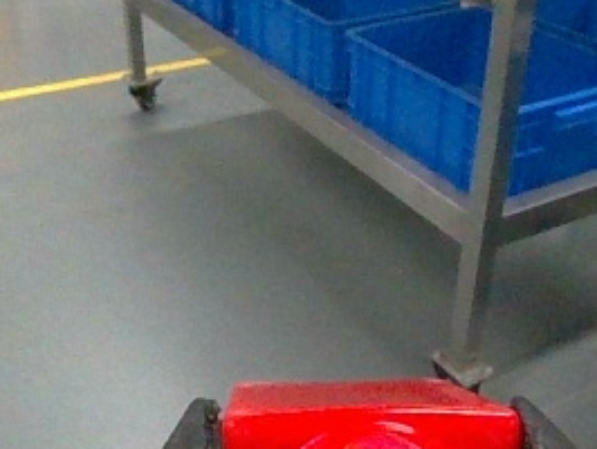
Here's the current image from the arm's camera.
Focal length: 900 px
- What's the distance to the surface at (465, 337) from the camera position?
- approximately 147.5 cm
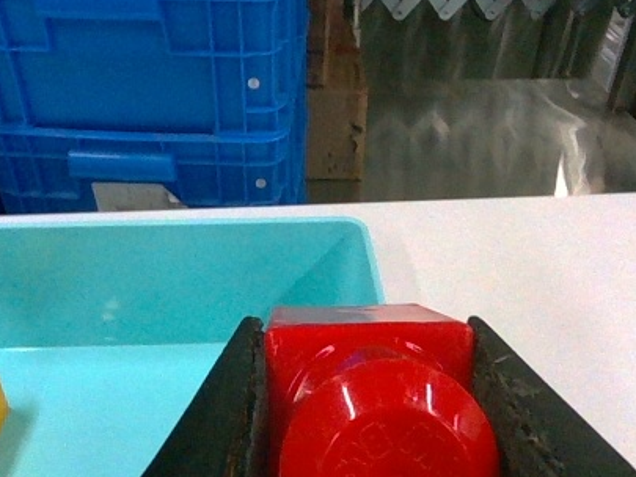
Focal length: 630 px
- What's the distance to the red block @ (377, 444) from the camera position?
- approximately 7.3 cm
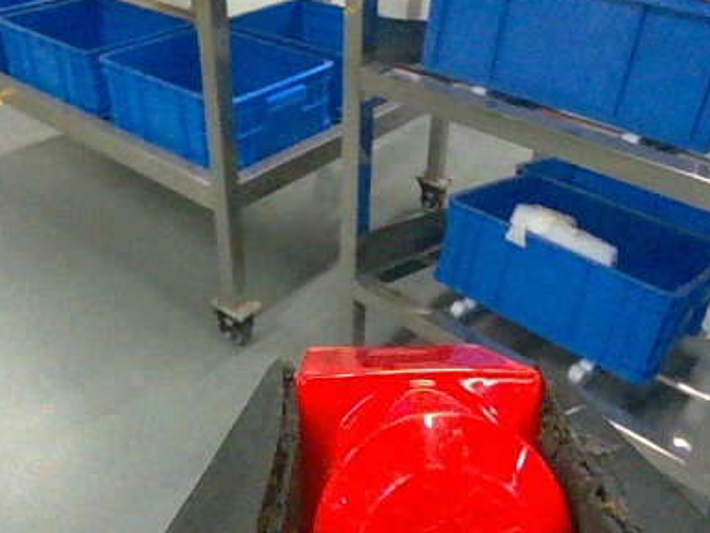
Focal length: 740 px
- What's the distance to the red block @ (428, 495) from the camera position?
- approximately 7.4 cm
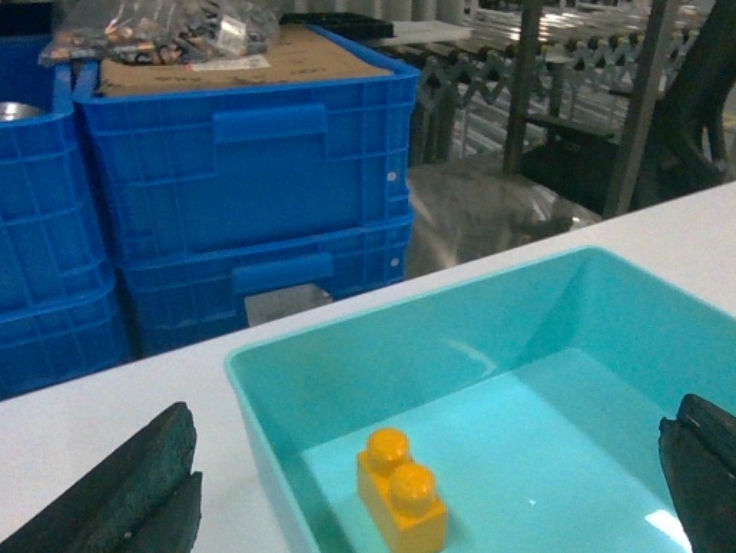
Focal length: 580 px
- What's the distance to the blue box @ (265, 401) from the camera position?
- approximately 37.6 cm
